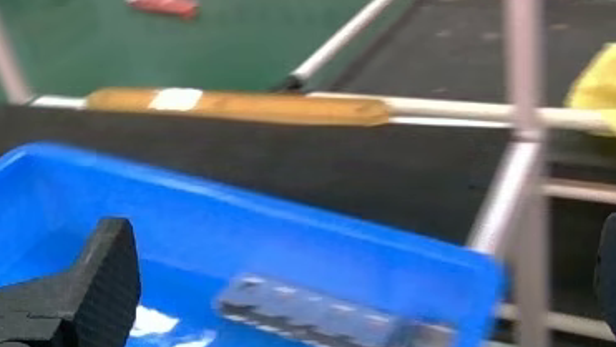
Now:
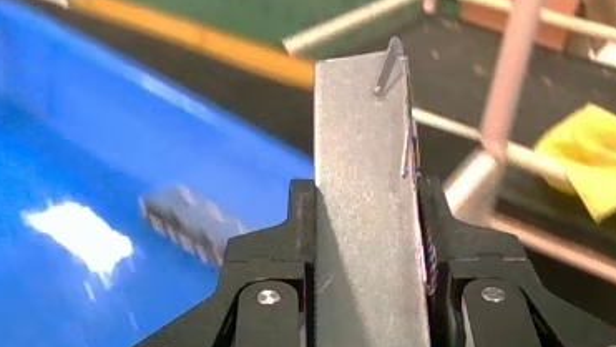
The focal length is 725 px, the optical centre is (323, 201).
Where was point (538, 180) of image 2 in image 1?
[580, 133]
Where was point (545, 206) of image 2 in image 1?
[595, 158]
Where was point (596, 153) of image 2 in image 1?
out of view
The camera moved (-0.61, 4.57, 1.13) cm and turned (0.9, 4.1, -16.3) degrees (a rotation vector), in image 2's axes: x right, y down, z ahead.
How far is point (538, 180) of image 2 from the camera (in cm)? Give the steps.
Match in image 1: (580, 133)
Lens distortion: small
Without the rotation = (580, 133) rotated by (-0.9, -4.1, 16.3) degrees = (530, 212)
Parallax in y = 212 - 180 = 32 px
Pixels from centre = 212 - 201 = 11 px
Depth = (focal length × move down - pixels from centre × move ahead) / parallax = (725 × 4.57 - 11 × 1.13) / 32 = (3313.25 - 12.43) / 32 = 3300.82 / 32 = 103.2 cm
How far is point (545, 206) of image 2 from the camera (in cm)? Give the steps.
Match in image 1: (595, 158)
Lens distortion: small
Without the rotation = (595, 158) rotated by (-0.9, -4.1, 16.3) degrees = (537, 239)
Parallax in y = 239 - 206 = 33 px
Pixels from centre = 239 - 201 = 38 px
Depth = (focal length × move down - pixels from centre × move ahead) / parallax = (725 × 4.57 - 38 × 1.13) / 33 = (3313.25 - 42.94) / 33 = 3270.31 / 33 = 99.1 cm
